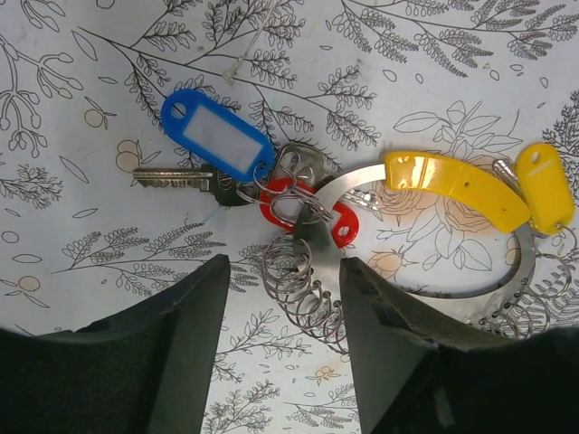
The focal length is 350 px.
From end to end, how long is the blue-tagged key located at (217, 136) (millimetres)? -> 50 millimetres
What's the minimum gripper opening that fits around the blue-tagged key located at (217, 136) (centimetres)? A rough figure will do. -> 2 centimetres
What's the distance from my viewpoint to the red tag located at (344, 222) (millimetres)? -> 163 millimetres
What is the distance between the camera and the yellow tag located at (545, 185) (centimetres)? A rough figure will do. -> 17 centimetres
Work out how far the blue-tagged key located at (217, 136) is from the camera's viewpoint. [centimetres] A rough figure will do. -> 14 centimetres
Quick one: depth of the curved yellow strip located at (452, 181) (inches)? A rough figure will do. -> 6 inches
